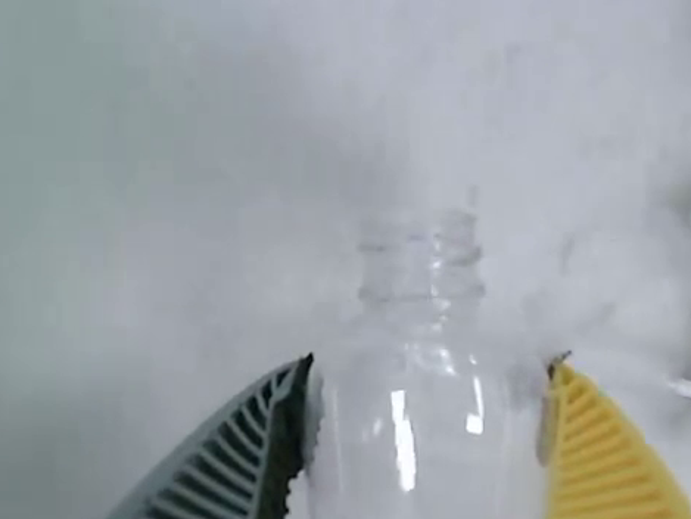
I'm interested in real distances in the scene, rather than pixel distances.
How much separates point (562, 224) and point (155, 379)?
4.72 inches

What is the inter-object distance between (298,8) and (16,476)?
15.5 centimetres

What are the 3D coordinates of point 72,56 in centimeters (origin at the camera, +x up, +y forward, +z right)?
(5.5, 18.7, -7.3)

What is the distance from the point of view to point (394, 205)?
0.580 feet

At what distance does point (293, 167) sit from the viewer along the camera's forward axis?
0.180 metres

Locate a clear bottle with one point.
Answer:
[416,443]

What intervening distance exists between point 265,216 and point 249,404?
0.254ft

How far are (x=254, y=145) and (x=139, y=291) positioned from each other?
0.052 m

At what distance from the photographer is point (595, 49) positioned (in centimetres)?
16.7

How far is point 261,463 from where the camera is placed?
0.101m

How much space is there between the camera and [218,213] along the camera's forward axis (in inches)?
7.26

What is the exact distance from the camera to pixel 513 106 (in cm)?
17.1

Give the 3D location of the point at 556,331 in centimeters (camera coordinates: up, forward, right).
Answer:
(-1.9, 17.4, 5.6)

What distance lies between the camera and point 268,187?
18.2 centimetres

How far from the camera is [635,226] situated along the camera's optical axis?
0.554 ft
